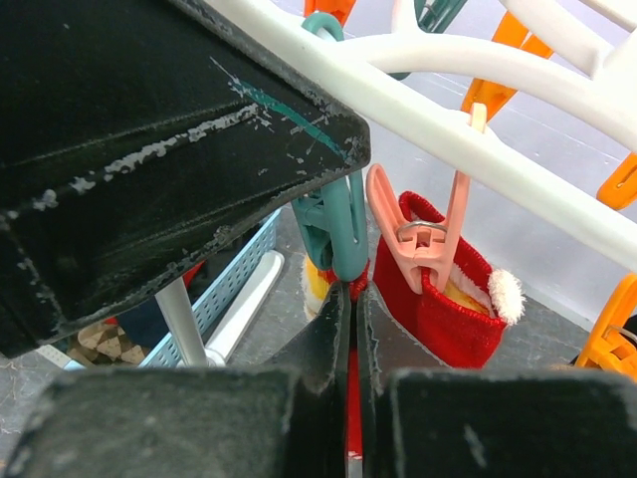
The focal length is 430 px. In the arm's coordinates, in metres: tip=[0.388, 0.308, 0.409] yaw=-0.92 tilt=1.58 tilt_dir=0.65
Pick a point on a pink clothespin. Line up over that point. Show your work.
Pink clothespin: at (425, 244)
Spot straight below the gripper: (355, 288)
Offset right in the picture ≈ 0.021 m
Offset up in the picture ≈ 0.008 m
Picture right, in the arm's axes = (cos(yaw), sin(yaw)) = (cos(-0.92), sin(-0.92)) = (0.606, -0.796)
Picture up, in the arm's axes = (-sin(yaw), cos(yaw)) = (0.796, 0.606)
Move = offset right * picture right + offset up * picture up = 0.021 * (0.606, -0.796) + 0.008 * (0.796, 0.606) = (0.019, -0.012) m
Target = tip + move = (0.388, 0.308) + (0.019, -0.012) = (0.407, 0.296) m
Distance to move = sqrt(0.019^2 + (-0.012)^2) = 0.022 m
Already lined up (within 0.02 m)? 0.022 >= 0.02, so no
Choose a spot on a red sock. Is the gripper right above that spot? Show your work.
Red sock: at (438, 314)
Spot straight below the gripper: (355, 288)
Offset right in the picture ≈ 0.029 m
Offset up in the picture ≈ -0.006 m
Picture right, in the arm's axes = (cos(yaw), sin(yaw)) = (cos(-0.92), sin(-0.92)) = (0.606, -0.796)
Picture up, in the arm's axes = (-sin(yaw), cos(yaw)) = (0.796, 0.606)
Move = offset right * picture right + offset up * picture up = 0.029 * (0.606, -0.796) + (-0.006) * (0.796, 0.606) = (0.013, -0.027) m
Target = tip + move = (0.388, 0.308) + (0.013, -0.027) = (0.401, 0.281) m
Distance to move = sqrt(0.013^2 + (-0.027)^2) = 0.030 m
Lined up (within 0.02 m)? 0.030 >= 0.02, so no
